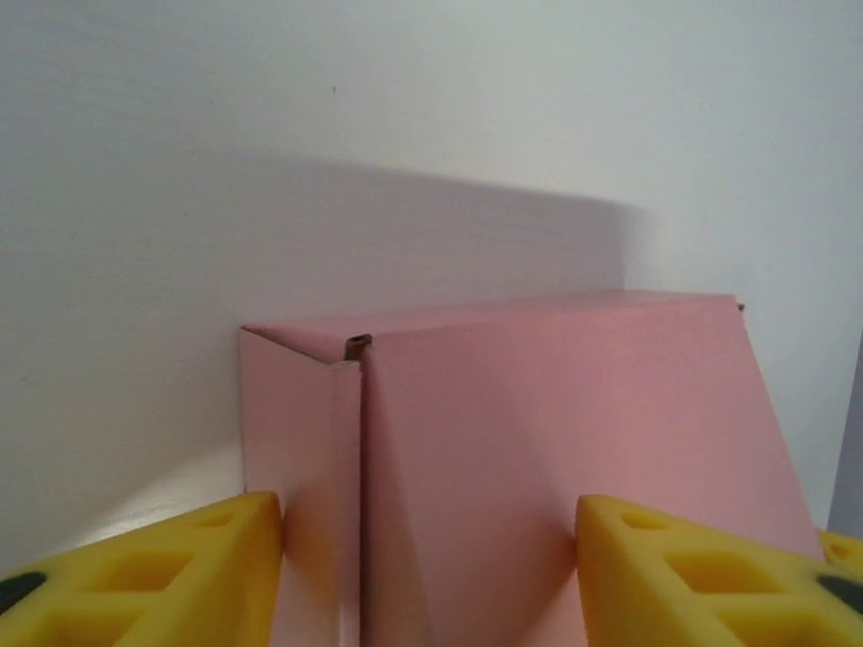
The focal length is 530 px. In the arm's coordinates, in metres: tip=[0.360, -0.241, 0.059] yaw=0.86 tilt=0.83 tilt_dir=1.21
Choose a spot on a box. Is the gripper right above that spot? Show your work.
Box: pixel (541, 418)
Where the gripper would land: (438, 519)
Gap right in the picture ≈ 0.017 m
Gap up in the picture ≈ 0.017 m
Picture right, in the arm's axes = (cos(yaw), sin(yaw)) = (cos(0.86), sin(0.86)) = (0.652, 0.758)
Picture up, in the arm's axes = (-sin(yaw), cos(yaw)) = (-0.758, 0.652)
Move = gap right · picture right + gap up · picture up = 0.017 · (0.652, 0.758) + 0.017 · (-0.758, 0.652) = (-0.002, 0.024) m
Target = tip + move = (0.360, -0.241) + (-0.002, 0.024) = (0.358, -0.217) m
Length of the move = √((-0.002)² + 0.024²) = 0.024 m
Lined up (within 0.02 m)? 0.024 ≥ 0.02, so no
